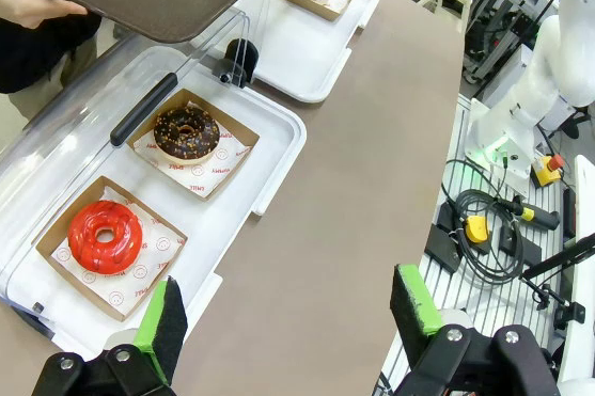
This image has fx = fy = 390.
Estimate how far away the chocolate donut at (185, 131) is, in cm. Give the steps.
Physical size ≈ 9.1 cm
Edges: (155, 141), (218, 129)
Apparent size = √((218 − 155)² + (141 − 129)²) = 64 px
Depth = focal length × physical size / apparent size = 390 × 9.1 / 64 = 55.5 cm
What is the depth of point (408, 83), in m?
0.73
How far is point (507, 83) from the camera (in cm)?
163.4
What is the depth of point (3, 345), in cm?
36.7
